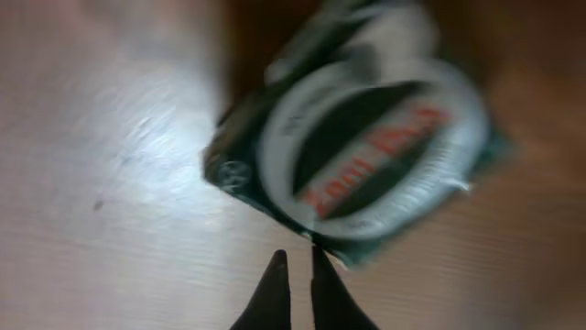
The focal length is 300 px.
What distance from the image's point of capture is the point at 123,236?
113mm

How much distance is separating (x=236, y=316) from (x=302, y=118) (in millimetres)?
118

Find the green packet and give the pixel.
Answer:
(367, 157)

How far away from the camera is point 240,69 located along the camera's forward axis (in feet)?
0.28

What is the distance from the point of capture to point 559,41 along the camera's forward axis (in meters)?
0.09

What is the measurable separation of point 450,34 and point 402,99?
0.086 feet

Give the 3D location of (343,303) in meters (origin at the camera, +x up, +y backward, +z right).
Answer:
(-0.029, -0.061, 0.011)

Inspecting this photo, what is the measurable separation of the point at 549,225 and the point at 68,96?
19.5cm

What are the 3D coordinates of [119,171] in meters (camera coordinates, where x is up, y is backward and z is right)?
(-0.003, -0.098, -0.057)

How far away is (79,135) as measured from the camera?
9.0 cm

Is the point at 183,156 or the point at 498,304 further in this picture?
the point at 498,304

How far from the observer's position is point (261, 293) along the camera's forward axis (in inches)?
2.63

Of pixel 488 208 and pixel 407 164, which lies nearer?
pixel 407 164

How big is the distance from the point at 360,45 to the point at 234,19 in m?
0.03

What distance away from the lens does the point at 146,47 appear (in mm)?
79

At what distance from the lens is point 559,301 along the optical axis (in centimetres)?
17.2

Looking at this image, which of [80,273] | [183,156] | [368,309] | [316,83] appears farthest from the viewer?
[368,309]

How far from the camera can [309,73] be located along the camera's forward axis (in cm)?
7.5
